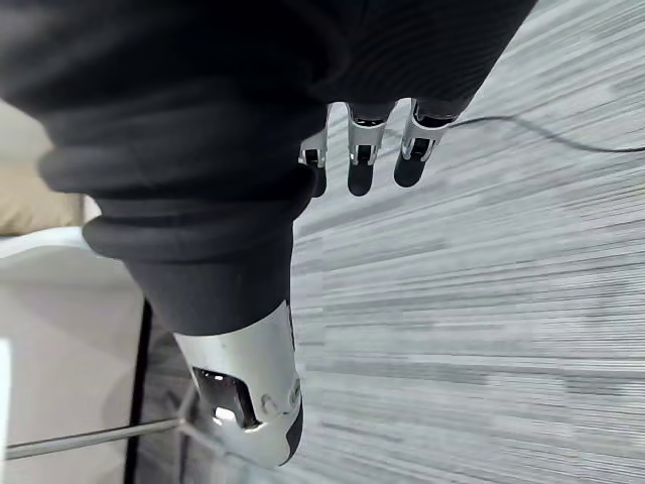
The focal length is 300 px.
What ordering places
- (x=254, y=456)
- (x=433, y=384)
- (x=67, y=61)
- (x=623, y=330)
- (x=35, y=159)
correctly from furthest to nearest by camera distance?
(x=35, y=159)
(x=433, y=384)
(x=623, y=330)
(x=254, y=456)
(x=67, y=61)

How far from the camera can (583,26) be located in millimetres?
547

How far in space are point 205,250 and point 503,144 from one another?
2.322ft

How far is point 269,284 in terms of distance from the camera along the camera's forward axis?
0.078m

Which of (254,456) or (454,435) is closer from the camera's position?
(254,456)

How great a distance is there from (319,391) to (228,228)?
0.829 metres

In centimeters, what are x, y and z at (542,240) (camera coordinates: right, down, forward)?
(40.3, -2.2, 53.5)

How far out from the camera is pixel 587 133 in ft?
1.700

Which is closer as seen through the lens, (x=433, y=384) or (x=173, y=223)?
(x=173, y=223)

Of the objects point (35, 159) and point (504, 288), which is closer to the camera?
point (504, 288)

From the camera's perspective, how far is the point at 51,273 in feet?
3.442

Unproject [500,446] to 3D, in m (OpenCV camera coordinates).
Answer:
(0.318, 0.331, 0.515)

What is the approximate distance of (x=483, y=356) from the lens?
1.842ft

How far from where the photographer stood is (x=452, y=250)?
0.637 meters

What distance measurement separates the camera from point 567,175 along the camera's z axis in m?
0.527

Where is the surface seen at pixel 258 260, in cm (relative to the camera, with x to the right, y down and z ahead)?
(-1.3, 0.2, 7.2)

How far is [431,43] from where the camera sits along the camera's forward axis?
63mm

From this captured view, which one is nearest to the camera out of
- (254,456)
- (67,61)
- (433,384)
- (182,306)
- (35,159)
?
(67,61)

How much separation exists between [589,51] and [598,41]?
21 millimetres

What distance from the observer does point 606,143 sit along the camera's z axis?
49.8cm

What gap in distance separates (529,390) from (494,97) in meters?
0.574

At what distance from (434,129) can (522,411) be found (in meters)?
0.570

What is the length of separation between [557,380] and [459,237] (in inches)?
11.57
